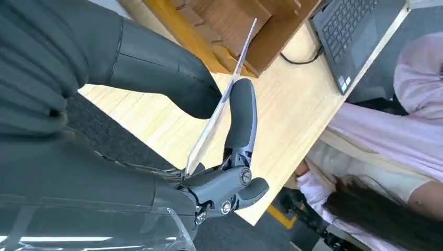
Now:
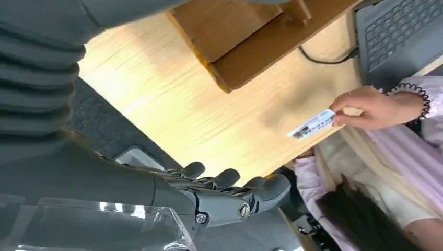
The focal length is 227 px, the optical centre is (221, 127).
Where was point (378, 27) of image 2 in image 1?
[330, 27]
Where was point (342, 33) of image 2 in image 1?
[307, 37]
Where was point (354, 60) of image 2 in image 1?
[322, 57]
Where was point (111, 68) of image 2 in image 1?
[135, 98]
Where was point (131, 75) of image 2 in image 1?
[154, 101]
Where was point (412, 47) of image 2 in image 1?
[358, 40]
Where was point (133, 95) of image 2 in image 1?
[157, 121]
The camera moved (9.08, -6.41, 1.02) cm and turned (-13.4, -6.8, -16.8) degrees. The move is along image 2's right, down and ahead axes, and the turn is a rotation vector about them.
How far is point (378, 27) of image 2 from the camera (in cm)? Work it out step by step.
In image 1: (330, 27)
Lens distortion: small
With the camera's turn undone = (330, 27) rotated by (13.4, 6.8, 16.8) degrees = (422, -5)
Disparity in x = 422 − 378 = 44 px
Pixels from centre = 422 − 221 = 201 px
Depth = (focal length × move right − pixels from centre × move ahead) / disparity = (227 × 9.08 − 201 × 1.02) / 44 = (2061.16 − 205.02) / 44 = 1856.14 / 44 = 42.2 cm
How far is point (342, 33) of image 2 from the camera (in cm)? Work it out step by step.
In image 1: (307, 37)
Lens distortion: small
With the camera's turn undone = (307, 37) rotated by (13.4, 6.8, 16.8) degrees = (388, 1)
Disparity in x = 388 − 342 = 46 px
Pixels from centre = 388 − 221 = 167 px
Depth = (focal length × move right − pixels from centre × move ahead) / disparity = (227 × 9.08 − 167 × 1.02) / 46 = (2061.16 − 170.34) / 46 = 1890.82 / 46 = 41.1 cm
